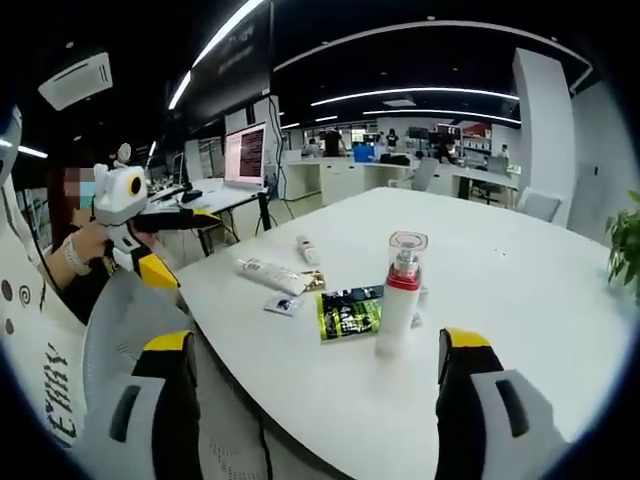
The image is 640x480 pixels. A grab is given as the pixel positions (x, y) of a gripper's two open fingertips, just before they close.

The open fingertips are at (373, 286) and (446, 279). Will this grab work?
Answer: No

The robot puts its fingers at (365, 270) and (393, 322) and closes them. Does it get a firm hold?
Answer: No

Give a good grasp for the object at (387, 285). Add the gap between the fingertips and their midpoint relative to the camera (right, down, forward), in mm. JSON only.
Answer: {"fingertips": [[377, 262], [433, 269]], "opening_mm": 61, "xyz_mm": [93, 27, 206]}

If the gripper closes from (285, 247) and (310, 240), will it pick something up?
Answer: No

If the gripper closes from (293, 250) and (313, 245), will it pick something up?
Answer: Yes

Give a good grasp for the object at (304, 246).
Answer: [[296, 256], [319, 250]]

